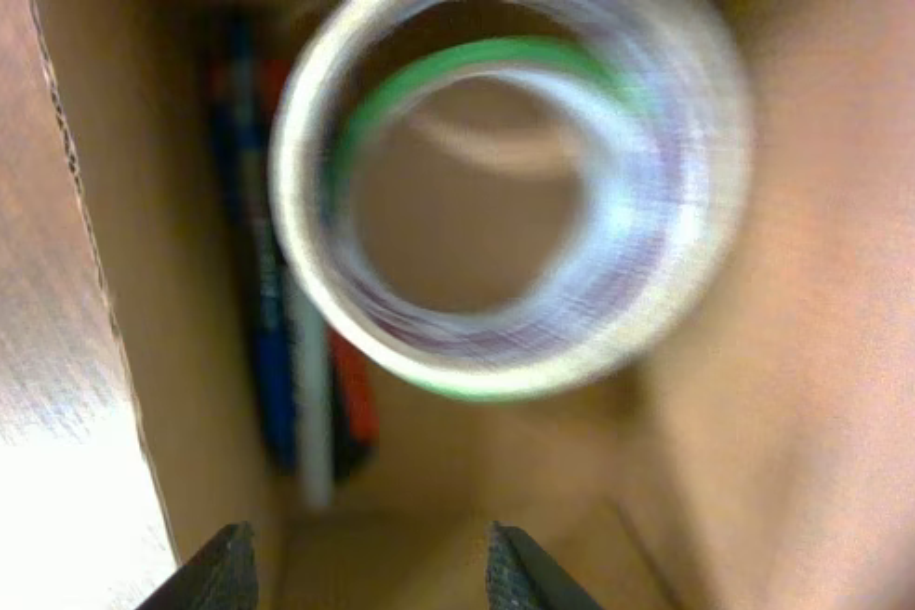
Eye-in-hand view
(1) My hand camera: how far up or down to the tape roll @ (508, 196) from my aim (mm)? Leave out the unit. Positive means down.
Solution: -30
(2) How far ahead along the tool axis is the tape roll @ (508, 196) from the TCP (mm)? Leave out the unit.
Solution: 127
(3) The tape roll @ (508, 196), left of the hand or right of it?
Solution: right
